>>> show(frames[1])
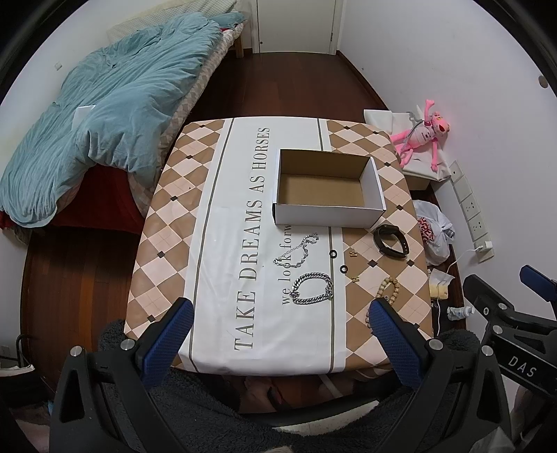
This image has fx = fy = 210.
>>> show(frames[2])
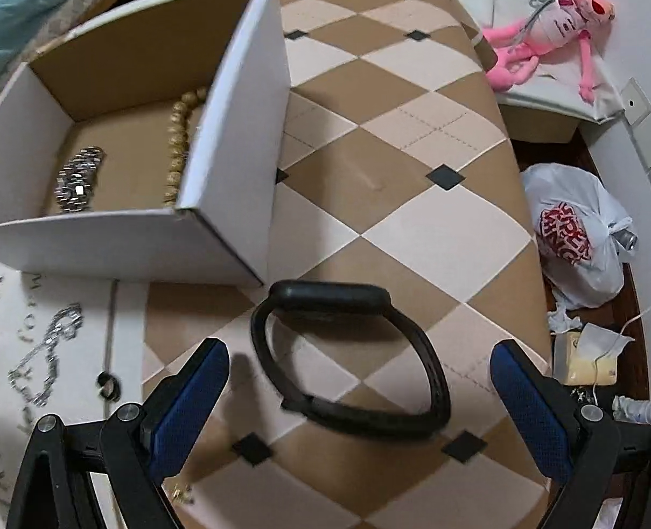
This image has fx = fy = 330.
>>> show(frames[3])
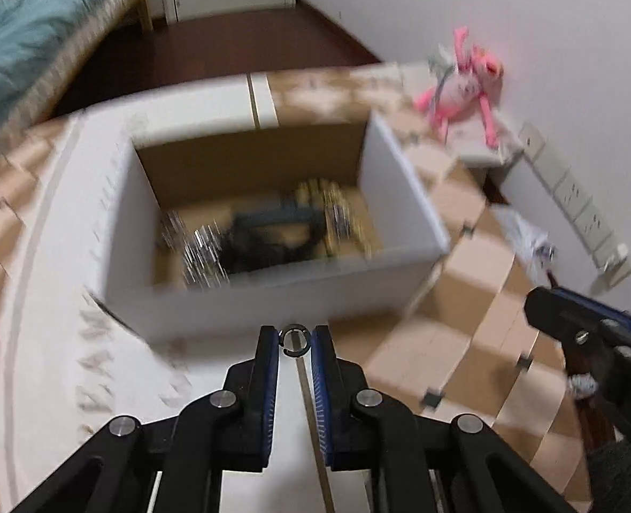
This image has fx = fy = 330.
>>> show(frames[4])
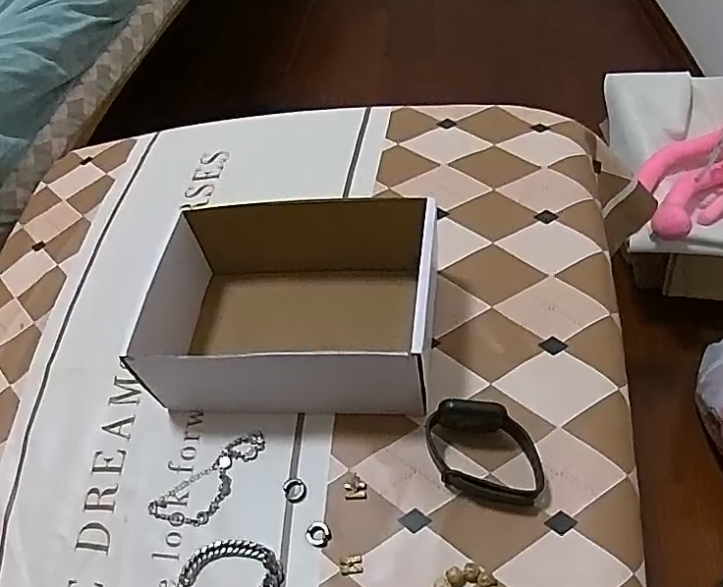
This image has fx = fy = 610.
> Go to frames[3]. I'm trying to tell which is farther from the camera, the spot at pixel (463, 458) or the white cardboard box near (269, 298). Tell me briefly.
I'd go with the white cardboard box near (269, 298).
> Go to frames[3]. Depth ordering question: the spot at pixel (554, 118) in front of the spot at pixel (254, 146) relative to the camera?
Nope
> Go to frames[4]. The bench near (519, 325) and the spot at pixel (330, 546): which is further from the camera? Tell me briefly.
The farther one is the bench near (519, 325).
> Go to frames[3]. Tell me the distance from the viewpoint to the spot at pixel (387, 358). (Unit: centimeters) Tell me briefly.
It's about 19.8 centimeters away.
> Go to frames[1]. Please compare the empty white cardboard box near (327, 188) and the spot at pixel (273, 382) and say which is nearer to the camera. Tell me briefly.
The nearer one is the empty white cardboard box near (327, 188).
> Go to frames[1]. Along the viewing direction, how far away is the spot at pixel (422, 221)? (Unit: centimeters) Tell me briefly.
Depth: 69.7 centimeters.
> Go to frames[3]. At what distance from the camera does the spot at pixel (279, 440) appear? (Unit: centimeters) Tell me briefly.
Close to 16.6 centimeters.
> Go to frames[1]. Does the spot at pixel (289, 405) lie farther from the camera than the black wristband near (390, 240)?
Yep
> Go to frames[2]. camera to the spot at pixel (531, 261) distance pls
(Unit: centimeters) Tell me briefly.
Looks like 13.0 centimeters.
